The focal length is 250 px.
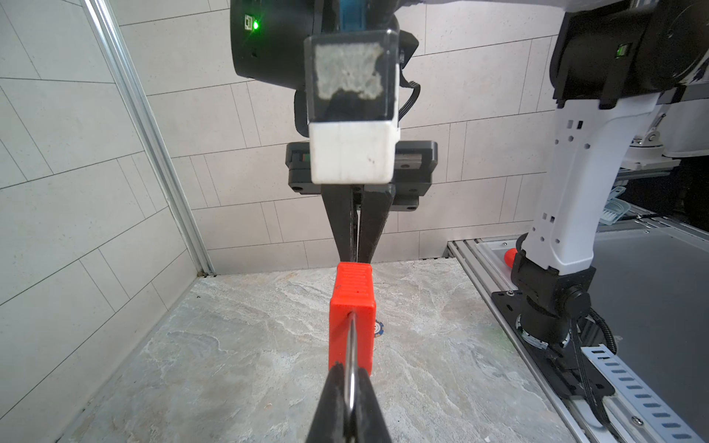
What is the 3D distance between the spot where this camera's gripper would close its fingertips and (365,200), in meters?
0.096

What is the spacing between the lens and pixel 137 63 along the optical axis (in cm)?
54.0

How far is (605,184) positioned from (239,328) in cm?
62.2

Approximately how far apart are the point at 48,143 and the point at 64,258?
18.0cm

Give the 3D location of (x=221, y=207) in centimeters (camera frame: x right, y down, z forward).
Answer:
(-33.5, -7.1, 68.7)

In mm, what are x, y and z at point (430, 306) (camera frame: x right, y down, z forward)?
(185, 139, 514)

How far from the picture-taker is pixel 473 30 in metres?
0.503

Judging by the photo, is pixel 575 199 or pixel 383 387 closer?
pixel 575 199

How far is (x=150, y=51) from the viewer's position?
1.746ft

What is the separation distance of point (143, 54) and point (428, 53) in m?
0.610

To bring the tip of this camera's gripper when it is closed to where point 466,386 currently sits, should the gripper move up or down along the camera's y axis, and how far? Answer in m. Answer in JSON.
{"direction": "down", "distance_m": 0.162}

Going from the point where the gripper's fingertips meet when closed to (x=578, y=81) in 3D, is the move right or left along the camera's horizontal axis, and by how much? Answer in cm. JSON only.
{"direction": "right", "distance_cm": 24.8}

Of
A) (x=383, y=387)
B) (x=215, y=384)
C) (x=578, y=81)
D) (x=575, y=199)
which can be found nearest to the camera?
(x=578, y=81)

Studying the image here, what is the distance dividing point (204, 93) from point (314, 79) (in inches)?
24.53

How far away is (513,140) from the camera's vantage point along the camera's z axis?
59.0 cm

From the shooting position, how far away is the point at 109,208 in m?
0.500

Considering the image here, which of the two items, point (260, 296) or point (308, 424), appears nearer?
point (308, 424)

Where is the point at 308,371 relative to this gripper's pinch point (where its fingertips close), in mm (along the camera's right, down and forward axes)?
(-56, 167, 328)

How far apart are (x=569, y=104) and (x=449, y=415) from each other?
1.274 feet

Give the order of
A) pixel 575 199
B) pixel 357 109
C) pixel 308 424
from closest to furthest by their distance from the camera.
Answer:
pixel 357 109, pixel 575 199, pixel 308 424

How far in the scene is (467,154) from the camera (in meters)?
0.607

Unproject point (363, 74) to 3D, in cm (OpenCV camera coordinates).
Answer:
(0.7, -5.0, 8.2)

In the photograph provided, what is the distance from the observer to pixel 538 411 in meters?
0.334

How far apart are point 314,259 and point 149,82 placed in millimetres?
561

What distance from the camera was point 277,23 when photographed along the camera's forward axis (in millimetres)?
161

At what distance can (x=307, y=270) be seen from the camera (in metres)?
0.676

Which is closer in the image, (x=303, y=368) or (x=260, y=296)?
(x=303, y=368)
